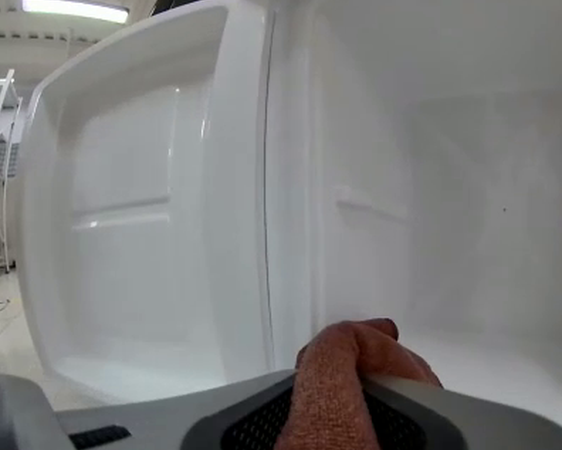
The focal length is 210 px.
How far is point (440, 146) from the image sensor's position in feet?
0.61

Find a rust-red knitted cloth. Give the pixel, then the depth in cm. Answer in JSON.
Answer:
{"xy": [334, 425], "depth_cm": 4.7}

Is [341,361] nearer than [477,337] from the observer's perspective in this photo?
Yes

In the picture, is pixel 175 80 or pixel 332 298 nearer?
pixel 332 298

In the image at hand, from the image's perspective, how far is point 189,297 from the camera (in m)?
0.17

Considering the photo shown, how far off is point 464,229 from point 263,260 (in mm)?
203

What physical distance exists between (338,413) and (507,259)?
0.734 ft

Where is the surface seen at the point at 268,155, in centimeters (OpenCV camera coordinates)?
(-0.8, -4.1, 12.8)

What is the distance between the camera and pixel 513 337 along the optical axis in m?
0.12

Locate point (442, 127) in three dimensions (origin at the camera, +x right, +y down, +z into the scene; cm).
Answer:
(16.5, -11.3, 18.3)

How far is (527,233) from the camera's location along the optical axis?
12.3 cm

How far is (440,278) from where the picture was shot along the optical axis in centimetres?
18.4

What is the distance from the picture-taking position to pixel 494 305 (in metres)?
0.14

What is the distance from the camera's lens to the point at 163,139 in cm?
17.6

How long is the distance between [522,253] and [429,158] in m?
0.14

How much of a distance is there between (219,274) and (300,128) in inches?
3.91

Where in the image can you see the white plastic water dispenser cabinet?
[511, 206]

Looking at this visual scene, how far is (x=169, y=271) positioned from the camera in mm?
175
